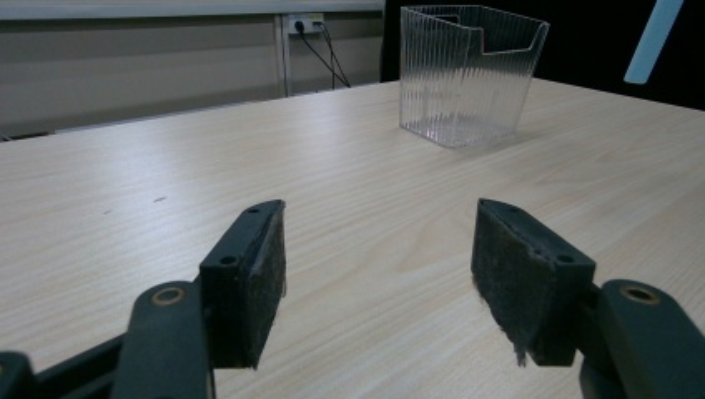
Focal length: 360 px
Checking: how far is the spot at pixel column 273, row 383 from my camera right now?
Estimated at 138 mm.

Let me know the depth of the spot at pixel column 369, row 353.
151 mm, roughly.

So how far away from us is the spot at pixel column 549, row 162 in this picture?
Somewhere near 318 mm.

camera to the spot at pixel column 451, row 364 distance pls
Looks like 146 mm.

Is the spot at pixel column 112, row 228 less than 300 mm away from where the picture was taken? Return a boolean.
True

Find the distance between the spot at pixel column 250, row 295 and the camera.
70 mm from the camera.

What's the range from the camera to the spot at pixel column 541, row 216?
The camera is 242 mm from the spot at pixel column 541, row 216.

Tell me how far it is between the spot at pixel column 541, row 216 and the spot at pixel column 451, row 364.
I'd say 141 mm.

